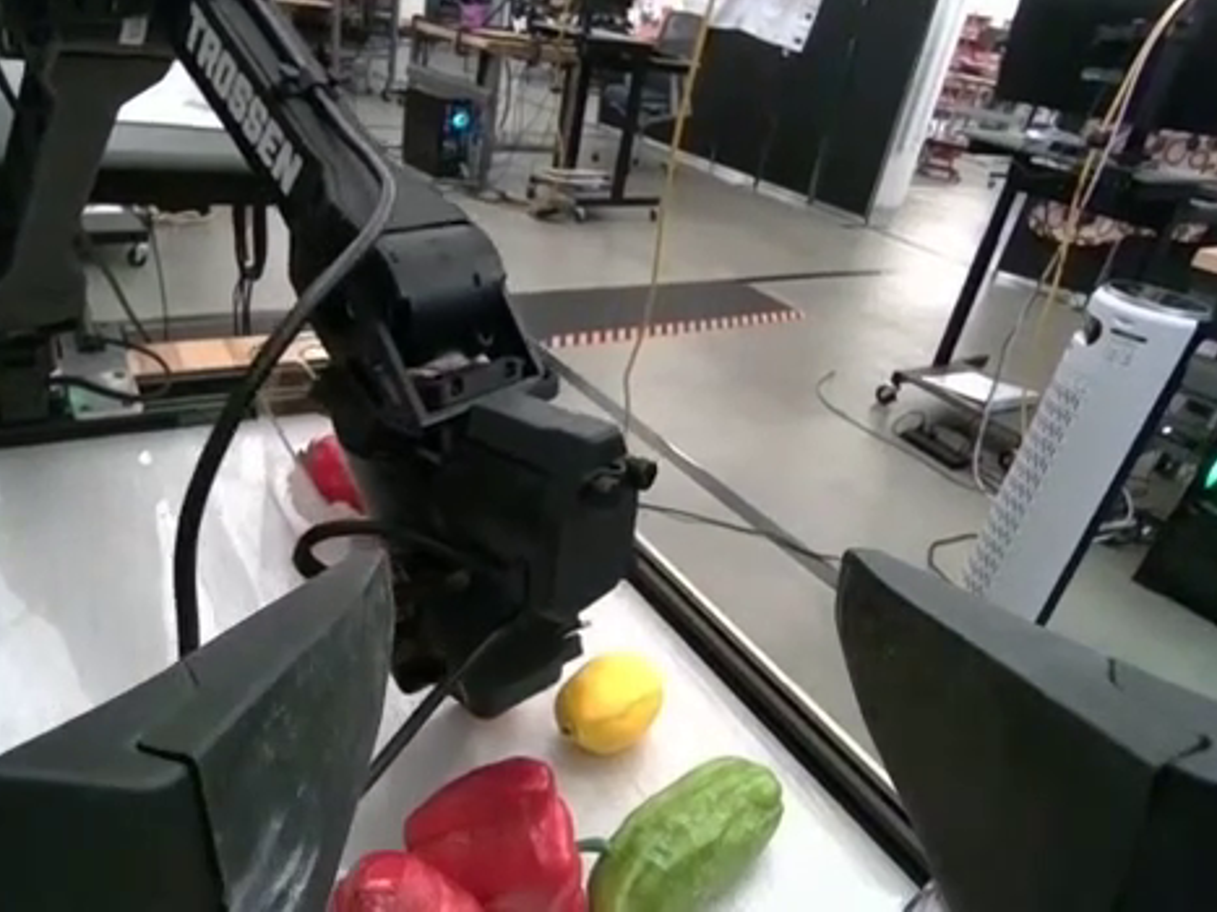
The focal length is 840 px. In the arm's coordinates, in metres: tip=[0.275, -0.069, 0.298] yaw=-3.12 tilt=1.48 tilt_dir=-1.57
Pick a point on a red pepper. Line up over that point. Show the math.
Red pepper: pixel (488, 829)
Going straight down, the gripper lands: below the image
Error right in the image ≈ 0.001 m
Error up in the image ≈ 0.166 m
Image right, in the arm's axes = (cos(yaw), sin(yaw)) = (cos(-3.12), sin(-3.12)) = (-1.000, -0.022)
Image up, in the arm's axes = (-sin(yaw), cos(yaw)) = (0.022, -1.000)
Move = error right × image right + error up × image up = 0.001 × (-1.000, -0.022) + 0.166 × (0.022, -1.000) = (0.003, -0.166) m
Goal = tip + move = (0.275, -0.069) + (0.003, -0.166) = (0.278, -0.235) m
Distance to move = √(0.003² + (-0.166)²) = 0.166 m
Lined up before moving (within 0.02 m)? 0.166 ≥ 0.02, so no
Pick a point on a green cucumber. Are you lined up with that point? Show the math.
Green cucumber: pixel (697, 832)
Going straight down, the gripper lands: below the image
Error right in the image ≈ 0.099 m
Error up in the image ≈ 0.184 m
Image right, in the arm's axes = (cos(yaw), sin(yaw)) = (cos(-3.12), sin(-3.12)) = (-1.000, -0.022)
Image up, in the arm's axes = (-sin(yaw), cos(yaw)) = (0.022, -1.000)
Move = error right × image right + error up × image up = 0.099 × (-1.000, -0.022) + 0.184 × (0.022, -1.000) = (-0.095, -0.186) m
Goal = tip + move = (0.275, -0.069) + (-0.095, -0.186) = (0.180, -0.255) m
Distance to move = √((-0.095)² + (-0.186)²) = 0.209 m
Lined up (within 0.02 m)? 0.209 ≥ 0.02, so no
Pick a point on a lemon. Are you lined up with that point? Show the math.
Lemon: pixel (611, 699)
Going straight down, the gripper lands: below the image
Error right in the image ≈ 0.065 m
Error up in the image ≈ 0.268 m
Image right, in the arm's axes = (cos(yaw), sin(yaw)) = (cos(-3.12), sin(-3.12)) = (-1.000, -0.022)
Image up, in the arm's axes = (-sin(yaw), cos(yaw)) = (0.022, -1.000)
Move = error right × image right + error up × image up = 0.065 × (-1.000, -0.022) + 0.268 × (0.022, -1.000) = (-0.059, -0.269) m
Goal = tip + move = (0.275, -0.069) + (-0.059, -0.269) = (0.216, -0.338) m
Distance to move = √((-0.059)² + (-0.269)²) = 0.275 m
Lined up (within 0.02 m)? 0.275 ≥ 0.02, so no
